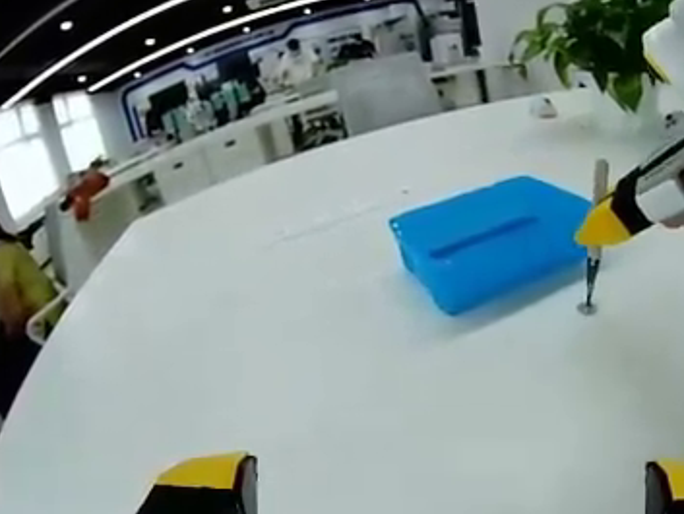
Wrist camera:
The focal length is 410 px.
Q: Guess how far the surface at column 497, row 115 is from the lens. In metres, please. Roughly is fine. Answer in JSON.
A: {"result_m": 0.95}
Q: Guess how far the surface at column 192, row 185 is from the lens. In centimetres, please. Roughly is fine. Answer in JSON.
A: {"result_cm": 265}
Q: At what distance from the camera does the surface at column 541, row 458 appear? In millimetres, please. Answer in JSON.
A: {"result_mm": 191}
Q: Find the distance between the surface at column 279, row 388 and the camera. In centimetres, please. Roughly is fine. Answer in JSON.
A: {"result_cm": 32}
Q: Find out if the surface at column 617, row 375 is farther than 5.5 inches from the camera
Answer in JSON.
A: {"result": true}
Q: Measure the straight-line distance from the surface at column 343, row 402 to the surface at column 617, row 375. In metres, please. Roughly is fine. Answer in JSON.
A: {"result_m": 0.19}
